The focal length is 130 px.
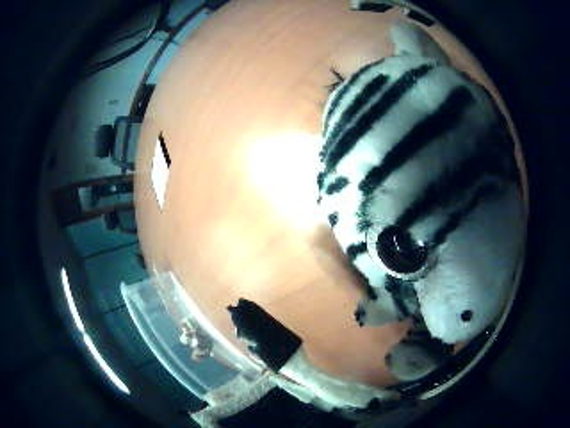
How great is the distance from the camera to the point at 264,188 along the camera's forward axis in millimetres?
112

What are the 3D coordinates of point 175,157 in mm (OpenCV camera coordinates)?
(-199, -97, 193)

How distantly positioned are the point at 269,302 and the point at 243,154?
0.160m

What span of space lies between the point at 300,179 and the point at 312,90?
72mm

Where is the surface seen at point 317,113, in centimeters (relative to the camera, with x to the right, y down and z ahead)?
(2.4, -7.0, 8.2)

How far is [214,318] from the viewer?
0.776ft

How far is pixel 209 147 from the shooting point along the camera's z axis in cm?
14.0

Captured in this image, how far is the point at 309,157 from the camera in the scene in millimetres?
90

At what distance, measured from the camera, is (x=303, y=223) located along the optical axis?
0.101m

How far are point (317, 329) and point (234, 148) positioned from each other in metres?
0.207

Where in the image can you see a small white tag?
[161,170]

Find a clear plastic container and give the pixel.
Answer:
(182, 325)

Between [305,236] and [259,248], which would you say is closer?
[305,236]

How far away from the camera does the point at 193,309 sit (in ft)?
0.872

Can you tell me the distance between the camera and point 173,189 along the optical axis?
209 mm

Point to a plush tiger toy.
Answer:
(428,186)

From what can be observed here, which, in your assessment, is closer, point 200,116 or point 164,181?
point 200,116

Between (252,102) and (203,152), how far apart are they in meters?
0.088

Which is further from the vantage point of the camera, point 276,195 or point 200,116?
point 200,116

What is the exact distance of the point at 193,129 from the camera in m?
0.155
